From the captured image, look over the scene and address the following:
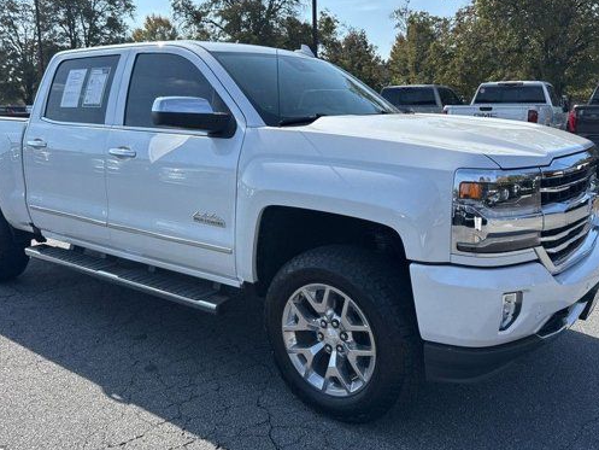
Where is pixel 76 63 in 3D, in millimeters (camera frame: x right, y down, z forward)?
(-1762, -1277, 4562)

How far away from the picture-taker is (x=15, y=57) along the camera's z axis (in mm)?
47077

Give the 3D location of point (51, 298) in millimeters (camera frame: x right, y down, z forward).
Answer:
(-2120, 626, 5022)

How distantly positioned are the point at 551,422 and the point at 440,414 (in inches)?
22.1

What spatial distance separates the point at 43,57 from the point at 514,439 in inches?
1855

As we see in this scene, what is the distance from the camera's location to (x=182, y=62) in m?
3.75

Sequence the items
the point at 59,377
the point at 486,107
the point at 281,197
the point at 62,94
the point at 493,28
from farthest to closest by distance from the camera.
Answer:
1. the point at 493,28
2. the point at 486,107
3. the point at 62,94
4. the point at 59,377
5. the point at 281,197

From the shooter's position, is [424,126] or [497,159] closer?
[497,159]

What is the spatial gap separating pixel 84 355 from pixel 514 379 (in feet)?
8.99

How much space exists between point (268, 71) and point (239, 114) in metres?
0.62

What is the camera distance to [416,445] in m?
2.87

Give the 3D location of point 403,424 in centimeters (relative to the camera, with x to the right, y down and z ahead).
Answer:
(54, 103, 305)

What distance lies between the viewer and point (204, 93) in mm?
3612

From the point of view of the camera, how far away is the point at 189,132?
3.53 metres

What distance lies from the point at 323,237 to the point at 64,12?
155 feet

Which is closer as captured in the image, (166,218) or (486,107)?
(166,218)

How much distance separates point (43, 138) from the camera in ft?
14.8

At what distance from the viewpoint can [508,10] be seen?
21.3 metres

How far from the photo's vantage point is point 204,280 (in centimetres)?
376

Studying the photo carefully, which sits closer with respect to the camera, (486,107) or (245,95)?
(245,95)

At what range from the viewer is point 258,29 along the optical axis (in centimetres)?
3607

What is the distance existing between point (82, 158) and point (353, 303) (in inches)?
94.1

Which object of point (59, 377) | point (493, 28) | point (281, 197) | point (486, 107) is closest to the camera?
point (281, 197)
